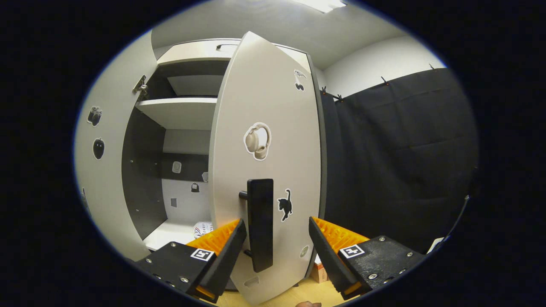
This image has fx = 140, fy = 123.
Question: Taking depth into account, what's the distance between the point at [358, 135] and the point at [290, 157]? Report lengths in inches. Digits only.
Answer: 41.9

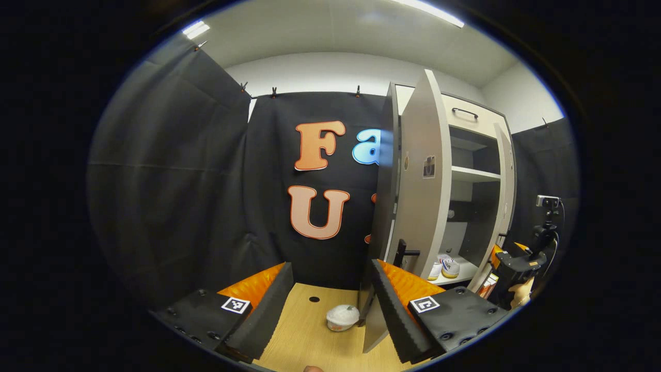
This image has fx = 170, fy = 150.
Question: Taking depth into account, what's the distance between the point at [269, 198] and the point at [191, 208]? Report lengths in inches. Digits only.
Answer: 19.3

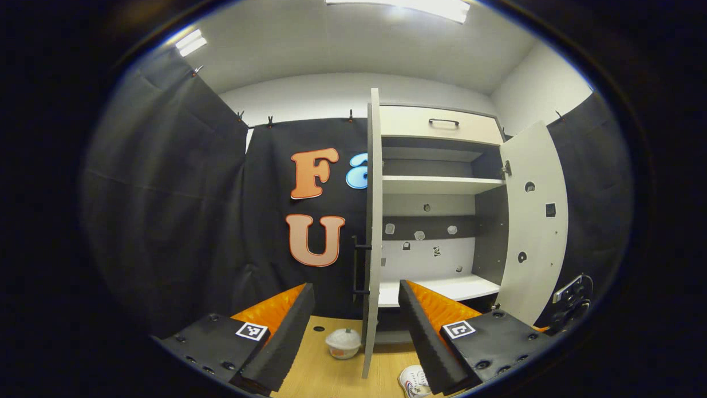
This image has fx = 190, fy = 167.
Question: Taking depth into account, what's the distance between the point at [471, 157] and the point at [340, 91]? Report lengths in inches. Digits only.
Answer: 75.1

